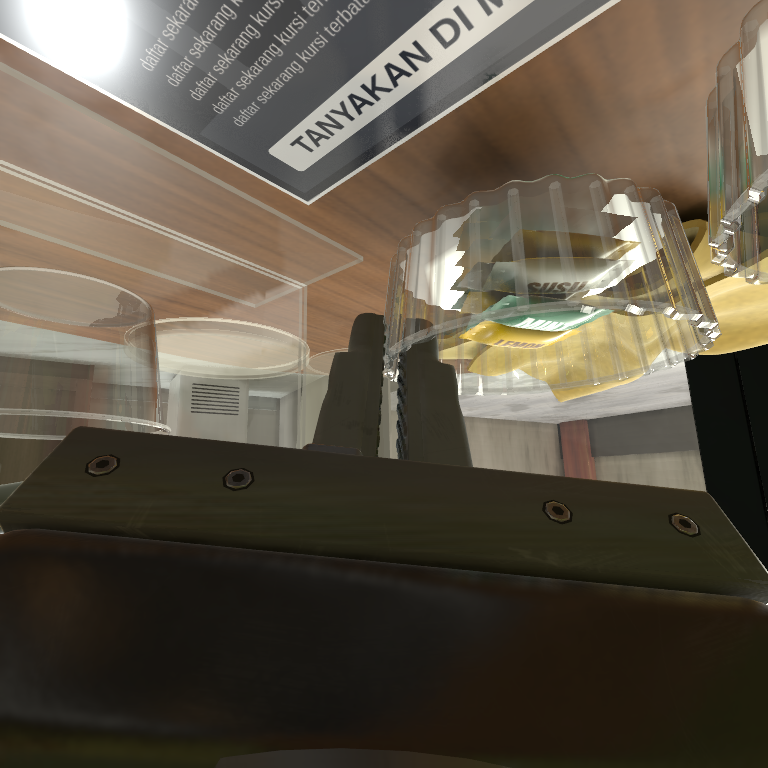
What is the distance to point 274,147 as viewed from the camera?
12.7cm

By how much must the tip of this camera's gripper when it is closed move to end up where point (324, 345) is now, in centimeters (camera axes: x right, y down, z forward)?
(-4.3, -1.1, 14.5)

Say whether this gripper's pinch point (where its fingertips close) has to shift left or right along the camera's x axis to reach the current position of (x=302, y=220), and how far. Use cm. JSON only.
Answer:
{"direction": "left", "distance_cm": 3.2}

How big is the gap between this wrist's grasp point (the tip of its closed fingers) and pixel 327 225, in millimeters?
48

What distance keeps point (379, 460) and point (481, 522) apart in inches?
0.77

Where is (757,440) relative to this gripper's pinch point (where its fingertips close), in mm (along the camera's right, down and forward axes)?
(618, 109, 596)

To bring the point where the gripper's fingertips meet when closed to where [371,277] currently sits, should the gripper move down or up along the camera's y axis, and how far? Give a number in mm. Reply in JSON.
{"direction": "up", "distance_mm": 33}

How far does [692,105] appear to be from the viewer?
11.6 centimetres

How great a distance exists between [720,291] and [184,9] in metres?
0.207

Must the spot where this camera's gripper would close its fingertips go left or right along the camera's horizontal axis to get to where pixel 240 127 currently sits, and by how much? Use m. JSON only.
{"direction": "left", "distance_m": 0.041}

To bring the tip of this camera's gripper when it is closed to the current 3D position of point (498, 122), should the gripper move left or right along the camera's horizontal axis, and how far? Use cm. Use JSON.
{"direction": "right", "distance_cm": 2.7}

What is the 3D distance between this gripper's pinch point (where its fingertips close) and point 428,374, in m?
0.040

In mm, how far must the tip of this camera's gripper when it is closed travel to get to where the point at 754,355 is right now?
874

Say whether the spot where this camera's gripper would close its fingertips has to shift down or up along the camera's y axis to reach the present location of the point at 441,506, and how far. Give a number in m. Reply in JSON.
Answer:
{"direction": "down", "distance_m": 0.034}

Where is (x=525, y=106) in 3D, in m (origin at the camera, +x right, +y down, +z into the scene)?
(0.036, -0.070, 0.115)

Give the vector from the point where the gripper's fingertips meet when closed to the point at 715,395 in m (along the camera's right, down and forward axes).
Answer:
(0.591, 0.036, 0.654)

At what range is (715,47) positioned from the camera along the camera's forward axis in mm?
101

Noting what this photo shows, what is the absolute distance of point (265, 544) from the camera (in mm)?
63

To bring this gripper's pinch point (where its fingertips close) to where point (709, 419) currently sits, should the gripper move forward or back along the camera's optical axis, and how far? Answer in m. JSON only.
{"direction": "forward", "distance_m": 0.659}

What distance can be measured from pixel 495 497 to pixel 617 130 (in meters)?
0.110
